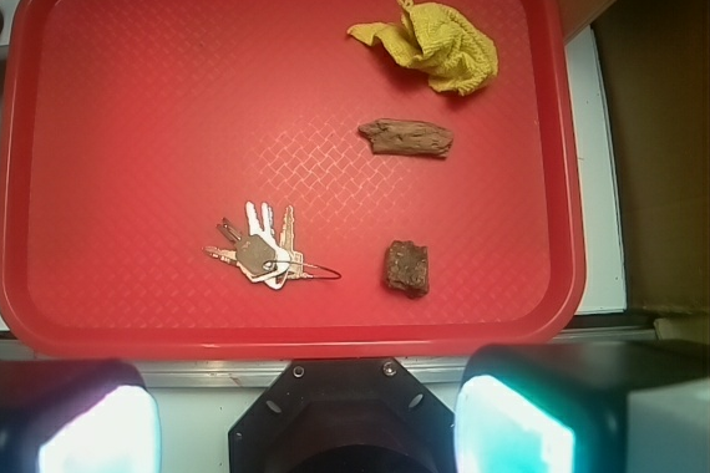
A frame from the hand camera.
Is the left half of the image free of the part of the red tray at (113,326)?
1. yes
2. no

2. no

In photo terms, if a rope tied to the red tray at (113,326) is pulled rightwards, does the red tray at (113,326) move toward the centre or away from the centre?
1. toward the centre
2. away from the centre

1. toward the centre

